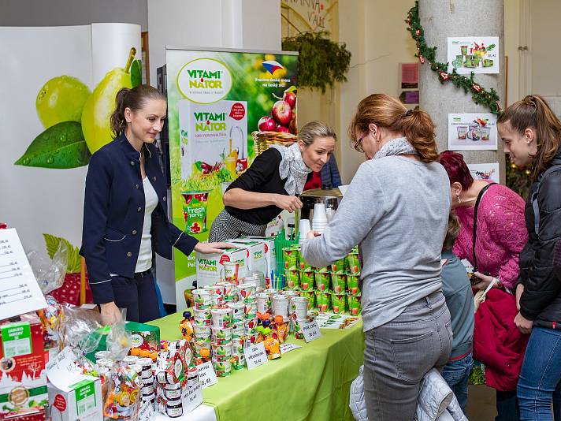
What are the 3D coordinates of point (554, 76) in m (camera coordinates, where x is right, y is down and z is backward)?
(2.94, -1.43, -7.14)

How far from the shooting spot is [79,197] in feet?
15.3

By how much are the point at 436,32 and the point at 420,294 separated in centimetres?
209

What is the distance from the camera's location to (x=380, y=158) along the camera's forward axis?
199 centimetres

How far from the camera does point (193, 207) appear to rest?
14.4 ft

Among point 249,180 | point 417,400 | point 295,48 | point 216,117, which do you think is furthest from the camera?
point 295,48

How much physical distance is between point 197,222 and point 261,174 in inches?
47.3

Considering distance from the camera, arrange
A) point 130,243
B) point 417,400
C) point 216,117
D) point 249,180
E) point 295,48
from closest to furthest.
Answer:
1. point 417,400
2. point 130,243
3. point 249,180
4. point 216,117
5. point 295,48

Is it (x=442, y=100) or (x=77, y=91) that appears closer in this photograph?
(x=442, y=100)

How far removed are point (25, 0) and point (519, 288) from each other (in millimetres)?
5119

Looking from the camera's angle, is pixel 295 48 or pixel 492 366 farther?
pixel 295 48

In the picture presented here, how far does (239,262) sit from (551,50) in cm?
573

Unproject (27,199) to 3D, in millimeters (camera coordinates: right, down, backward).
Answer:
(-1794, -76, -4702)

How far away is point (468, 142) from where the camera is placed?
144 inches

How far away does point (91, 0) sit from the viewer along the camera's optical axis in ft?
18.6

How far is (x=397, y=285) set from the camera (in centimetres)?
197

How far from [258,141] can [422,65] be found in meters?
1.41

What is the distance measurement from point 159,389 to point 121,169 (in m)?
1.05

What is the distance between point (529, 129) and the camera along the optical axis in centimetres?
246

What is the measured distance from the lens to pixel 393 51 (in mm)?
7576

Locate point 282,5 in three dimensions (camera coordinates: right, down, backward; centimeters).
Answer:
(2, -201, -652)

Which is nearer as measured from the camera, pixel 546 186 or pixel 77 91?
pixel 546 186

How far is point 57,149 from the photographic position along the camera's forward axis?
464cm
